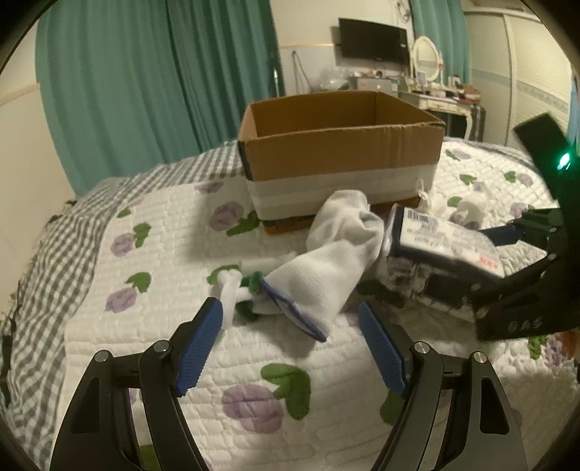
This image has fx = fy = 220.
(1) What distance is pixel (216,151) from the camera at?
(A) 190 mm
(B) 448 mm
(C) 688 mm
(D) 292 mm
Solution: B
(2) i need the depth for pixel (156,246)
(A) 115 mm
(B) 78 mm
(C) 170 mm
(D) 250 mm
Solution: D
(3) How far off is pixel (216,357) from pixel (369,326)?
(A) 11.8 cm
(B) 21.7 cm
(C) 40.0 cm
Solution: A
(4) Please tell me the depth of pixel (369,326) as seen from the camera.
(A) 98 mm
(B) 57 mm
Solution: A
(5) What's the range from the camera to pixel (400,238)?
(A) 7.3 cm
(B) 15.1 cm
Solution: B
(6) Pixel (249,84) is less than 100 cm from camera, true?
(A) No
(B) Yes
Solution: A
